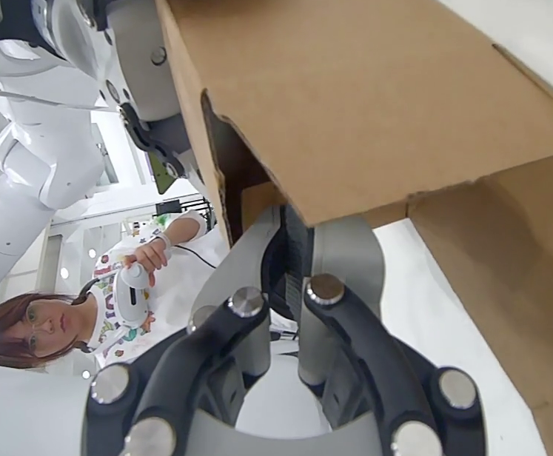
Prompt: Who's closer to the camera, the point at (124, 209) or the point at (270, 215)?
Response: point at (270, 215)

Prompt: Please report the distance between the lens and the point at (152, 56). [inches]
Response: 5.8

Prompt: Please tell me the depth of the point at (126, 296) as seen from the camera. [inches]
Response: 37.1

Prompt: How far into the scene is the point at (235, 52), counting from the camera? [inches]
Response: 3.2

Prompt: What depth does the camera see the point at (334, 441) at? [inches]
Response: 2.4

